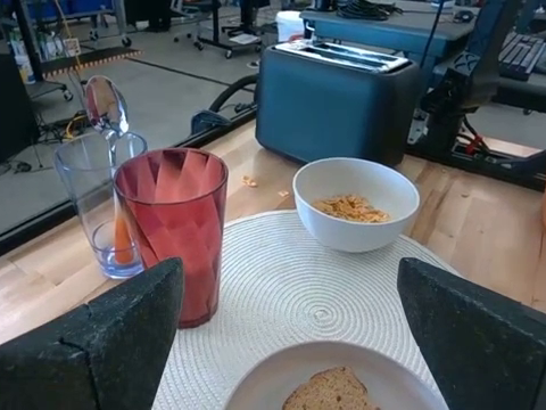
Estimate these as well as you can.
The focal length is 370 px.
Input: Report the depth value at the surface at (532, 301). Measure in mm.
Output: 405 mm.
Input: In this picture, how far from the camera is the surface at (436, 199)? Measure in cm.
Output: 56.6 cm.
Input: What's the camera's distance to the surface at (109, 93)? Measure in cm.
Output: 34.1 cm.
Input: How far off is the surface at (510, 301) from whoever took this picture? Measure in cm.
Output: 7.9 cm.
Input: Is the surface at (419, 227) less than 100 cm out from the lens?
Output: Yep.
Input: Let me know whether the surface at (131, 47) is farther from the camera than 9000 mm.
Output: Nope.
